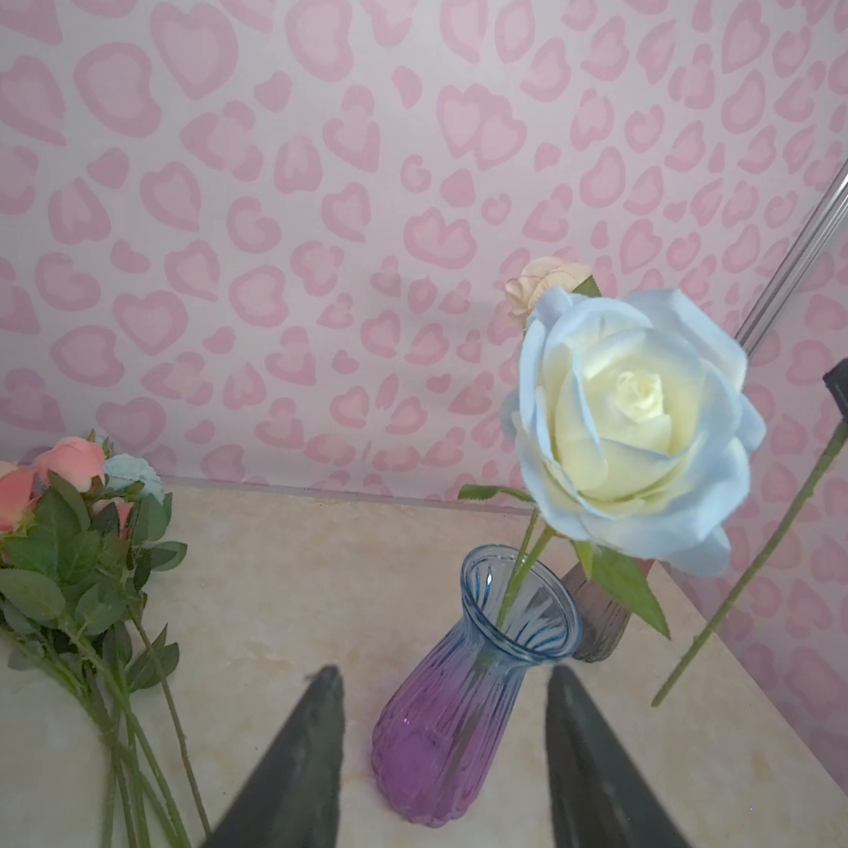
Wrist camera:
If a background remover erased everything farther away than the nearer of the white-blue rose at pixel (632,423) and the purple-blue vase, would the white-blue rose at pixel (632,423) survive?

Yes

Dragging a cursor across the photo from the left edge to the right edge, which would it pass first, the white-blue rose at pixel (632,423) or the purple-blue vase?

The purple-blue vase

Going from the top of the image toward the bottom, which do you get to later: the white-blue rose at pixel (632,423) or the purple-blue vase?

The purple-blue vase

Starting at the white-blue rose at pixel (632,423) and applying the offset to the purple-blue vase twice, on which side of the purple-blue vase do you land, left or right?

Left

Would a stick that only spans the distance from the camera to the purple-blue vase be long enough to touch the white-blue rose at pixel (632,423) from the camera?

Yes

